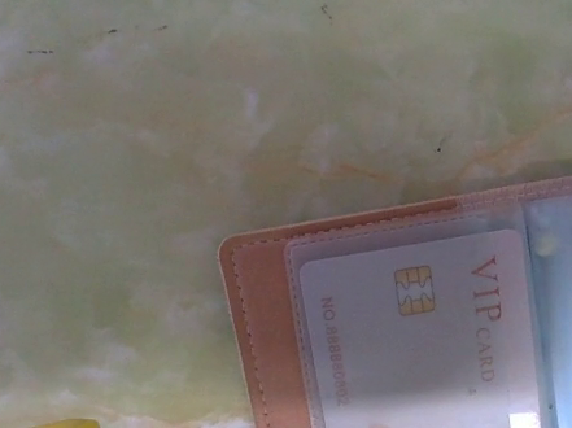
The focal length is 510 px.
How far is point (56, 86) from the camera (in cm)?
11.9
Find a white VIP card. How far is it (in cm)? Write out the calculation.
Position in the image: (422, 346)
Edge pixels: (322, 418), (538, 394)
Apparent span = sqrt((538 - 322)^2 + (418 - 394)^2) = 217 px
Physical span: about 5.5 cm
Distance from the camera = focal length * physical span / apparent span = 510 * 5.5 / 217 = 12.9 cm
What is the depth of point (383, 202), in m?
0.13
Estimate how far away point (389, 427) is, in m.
0.13
